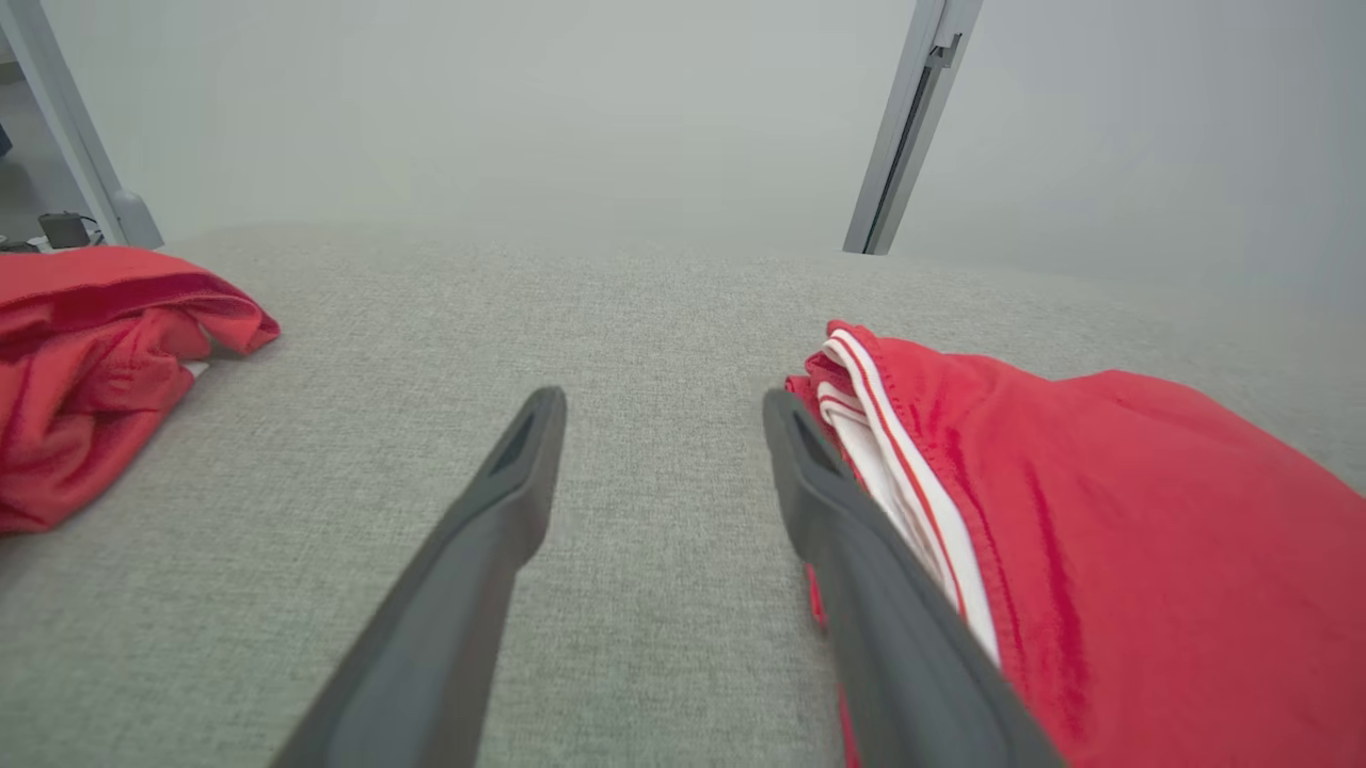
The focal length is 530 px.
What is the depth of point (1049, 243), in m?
0.683
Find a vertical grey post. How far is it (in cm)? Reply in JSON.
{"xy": [951, 33], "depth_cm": 54.9}
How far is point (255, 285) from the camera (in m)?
0.290
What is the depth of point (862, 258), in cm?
39.1
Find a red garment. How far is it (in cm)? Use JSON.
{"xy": [107, 307], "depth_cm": 17.8}
